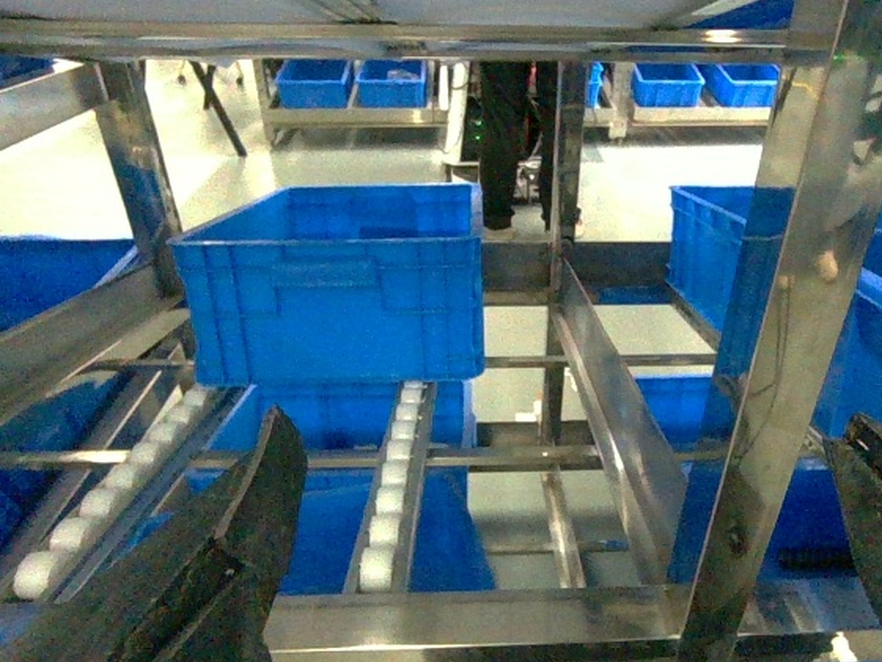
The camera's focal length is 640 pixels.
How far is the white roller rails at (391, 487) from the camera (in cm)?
54.9
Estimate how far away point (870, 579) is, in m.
0.091
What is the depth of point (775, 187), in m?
0.262
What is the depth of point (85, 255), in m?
1.115
